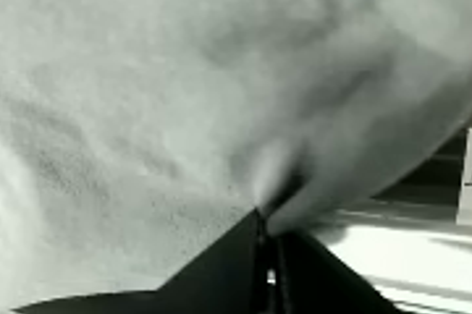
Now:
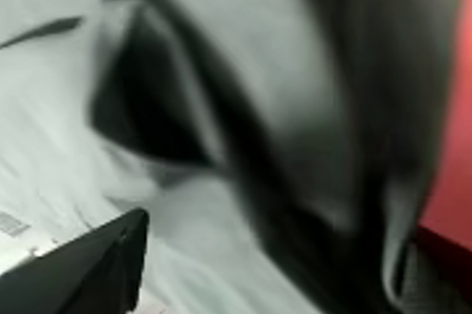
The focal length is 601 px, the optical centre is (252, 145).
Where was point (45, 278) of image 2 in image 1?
on the gripper
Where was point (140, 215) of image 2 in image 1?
on the gripper
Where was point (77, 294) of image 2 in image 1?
on the gripper
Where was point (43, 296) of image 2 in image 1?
on the gripper
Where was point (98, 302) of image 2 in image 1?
on the gripper
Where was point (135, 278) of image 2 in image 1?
on the gripper
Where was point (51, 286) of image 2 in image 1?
on the gripper
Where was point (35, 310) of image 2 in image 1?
on the gripper
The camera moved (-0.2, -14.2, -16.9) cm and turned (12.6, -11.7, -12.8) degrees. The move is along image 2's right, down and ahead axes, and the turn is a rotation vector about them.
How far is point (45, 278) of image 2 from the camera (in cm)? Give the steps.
Match in image 1: it moves with the camera, so can't triangulate
Depth ~ 11.7 cm
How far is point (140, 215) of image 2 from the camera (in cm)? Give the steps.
Match in image 1: it moves with the camera, so can't triangulate
Depth ~ 15.7 cm
